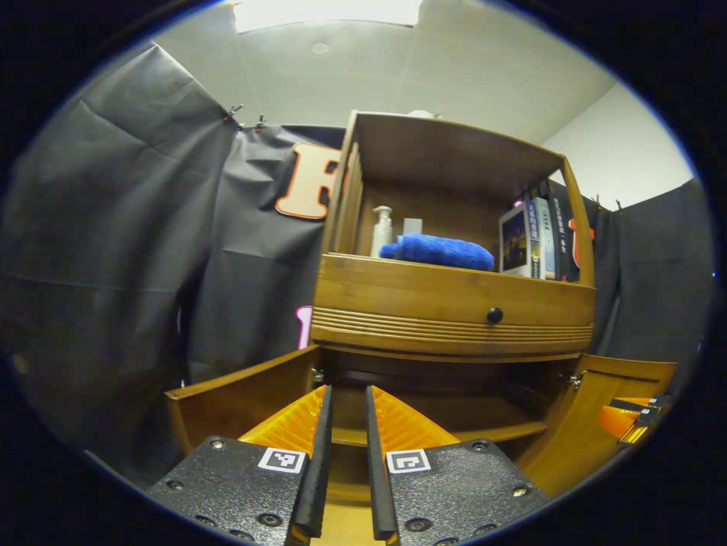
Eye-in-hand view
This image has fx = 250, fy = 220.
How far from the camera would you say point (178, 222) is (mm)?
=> The camera is 476 mm from point (178, 222).
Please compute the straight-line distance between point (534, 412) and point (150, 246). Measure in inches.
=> That's roughly 40 in.
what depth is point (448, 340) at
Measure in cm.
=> The camera is 33 cm from point (448, 340).
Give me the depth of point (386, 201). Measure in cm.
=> Estimated at 77 cm.
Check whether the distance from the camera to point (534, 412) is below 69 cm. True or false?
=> true
